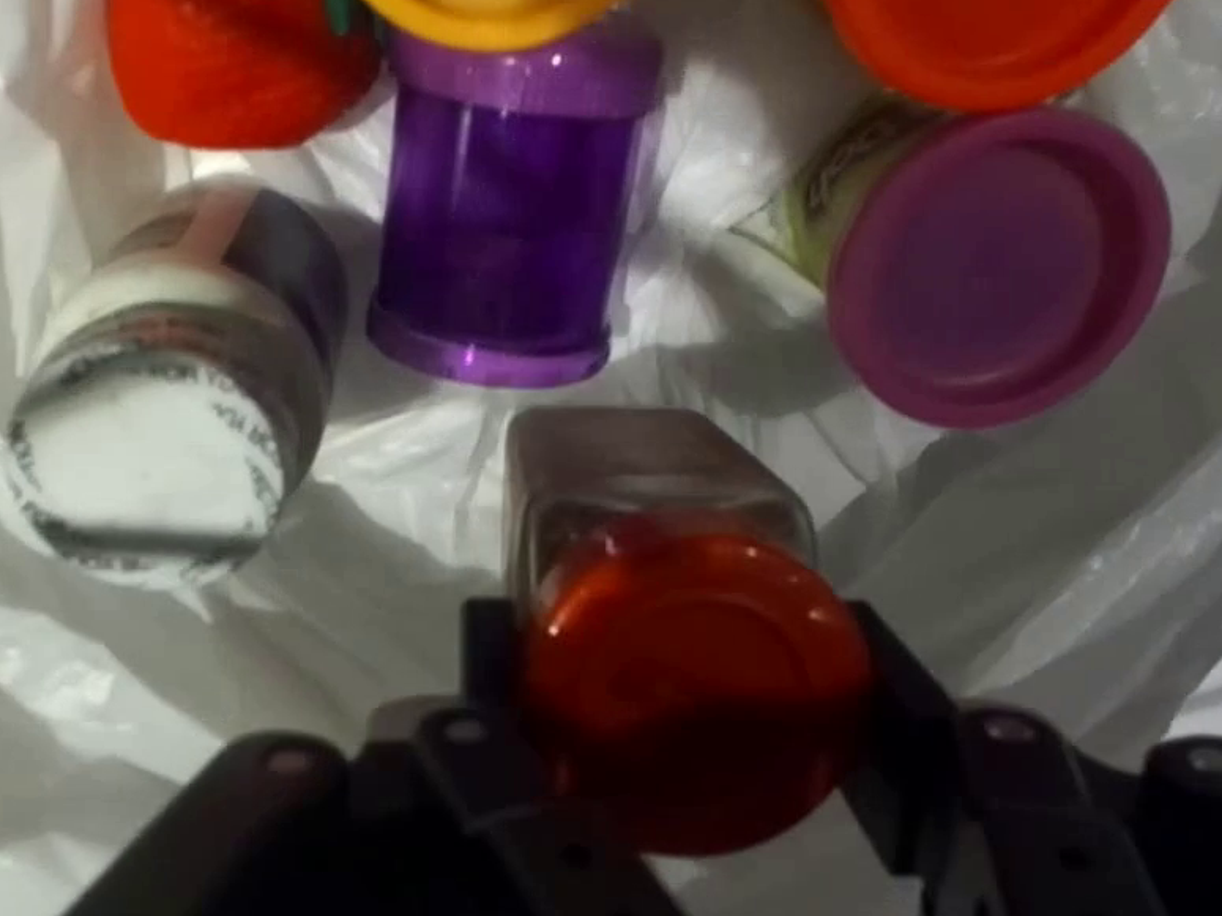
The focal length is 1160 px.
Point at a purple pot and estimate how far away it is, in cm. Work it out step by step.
Pixel: (505, 229)
Opposite edges: (389, 190), (633, 206)
Size in pixels = √((633 - 389)² + (206 - 190)²) = 245 px
Actual size ≈ 4.2 cm
Distance = focal length · actual size / size in pixels = 1160 · 4.2 / 245 = 19.9 cm
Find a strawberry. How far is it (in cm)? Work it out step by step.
Pixel: (226, 49)
Opposite edges: (108, 44), (376, 44)
Size in pixels = 376 - 108 = 268 px
Actual size ≈ 4.2 cm
Distance = focal length · actual size / size in pixels = 1160 · 4.2 / 268 = 18.2 cm
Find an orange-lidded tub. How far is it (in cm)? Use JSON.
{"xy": [997, 11], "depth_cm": 16.2}
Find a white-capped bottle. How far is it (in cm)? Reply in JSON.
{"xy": [177, 387], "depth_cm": 15.7}
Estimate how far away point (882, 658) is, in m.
0.145
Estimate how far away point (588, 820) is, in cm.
10.2
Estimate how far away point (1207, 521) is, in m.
0.190
